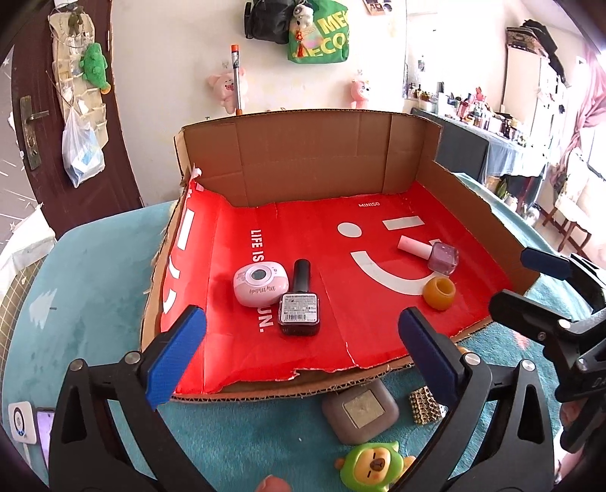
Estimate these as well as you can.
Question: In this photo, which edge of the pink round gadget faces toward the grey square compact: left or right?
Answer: right

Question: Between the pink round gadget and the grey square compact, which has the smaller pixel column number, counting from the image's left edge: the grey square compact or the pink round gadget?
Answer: the pink round gadget

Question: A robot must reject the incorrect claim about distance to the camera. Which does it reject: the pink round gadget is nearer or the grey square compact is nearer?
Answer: the pink round gadget is nearer

